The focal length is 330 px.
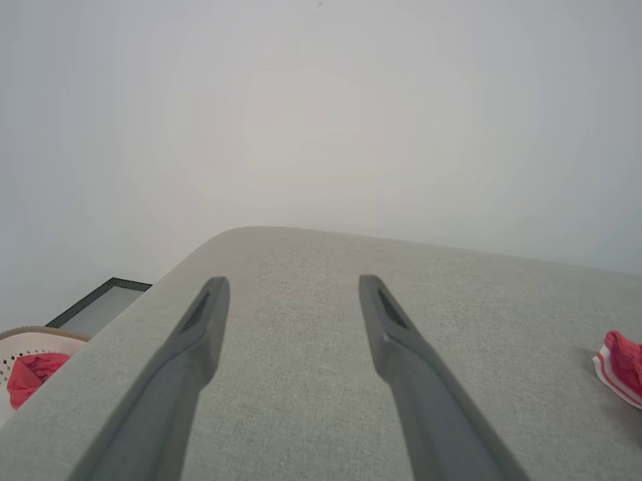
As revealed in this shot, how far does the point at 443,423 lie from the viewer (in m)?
0.06

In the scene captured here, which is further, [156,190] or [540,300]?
[156,190]

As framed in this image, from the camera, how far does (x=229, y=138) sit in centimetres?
71.2

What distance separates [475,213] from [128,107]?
0.80m

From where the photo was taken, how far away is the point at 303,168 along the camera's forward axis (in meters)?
0.71

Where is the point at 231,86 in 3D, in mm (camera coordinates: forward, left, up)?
(653, 184, 317)

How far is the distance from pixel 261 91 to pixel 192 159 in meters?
0.24

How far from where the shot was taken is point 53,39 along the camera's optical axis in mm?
651

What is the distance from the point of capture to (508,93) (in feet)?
1.88

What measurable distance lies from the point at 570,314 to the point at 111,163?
3.151 ft

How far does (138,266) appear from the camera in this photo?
3.153ft

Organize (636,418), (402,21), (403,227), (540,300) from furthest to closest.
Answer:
(403,227) → (402,21) → (540,300) → (636,418)

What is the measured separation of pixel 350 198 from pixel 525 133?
0.34m

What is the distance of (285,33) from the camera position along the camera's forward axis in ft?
1.93

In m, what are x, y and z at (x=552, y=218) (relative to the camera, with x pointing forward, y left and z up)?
(0.659, -0.448, 0.043)

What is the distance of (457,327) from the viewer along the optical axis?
1.075 ft

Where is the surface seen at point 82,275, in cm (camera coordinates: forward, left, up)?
(96.8, 73.9, -11.0)

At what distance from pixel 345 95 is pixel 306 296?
43.0 centimetres

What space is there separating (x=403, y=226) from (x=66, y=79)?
2.783ft

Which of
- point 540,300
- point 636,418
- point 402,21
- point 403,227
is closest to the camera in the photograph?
point 636,418

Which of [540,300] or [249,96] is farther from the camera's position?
[249,96]

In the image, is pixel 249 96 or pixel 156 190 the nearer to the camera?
pixel 249 96

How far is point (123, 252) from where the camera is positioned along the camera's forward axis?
94.8 centimetres
